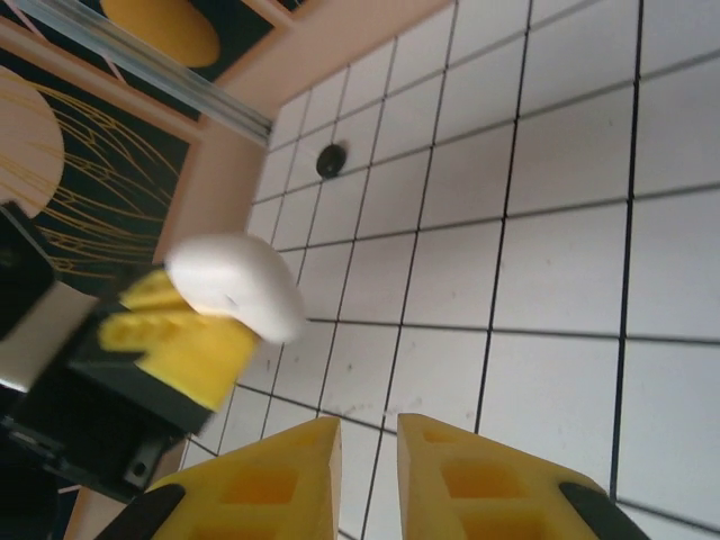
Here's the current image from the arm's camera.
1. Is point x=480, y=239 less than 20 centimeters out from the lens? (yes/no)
No
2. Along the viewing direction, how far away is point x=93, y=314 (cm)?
19.5 centimeters or so.
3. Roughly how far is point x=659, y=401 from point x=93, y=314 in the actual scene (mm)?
approx 313 millimeters
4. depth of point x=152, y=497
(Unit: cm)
The depth is 6.1 centimeters.
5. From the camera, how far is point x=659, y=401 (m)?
It's roughly 0.266 meters from the lens.
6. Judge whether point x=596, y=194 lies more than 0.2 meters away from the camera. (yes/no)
Yes
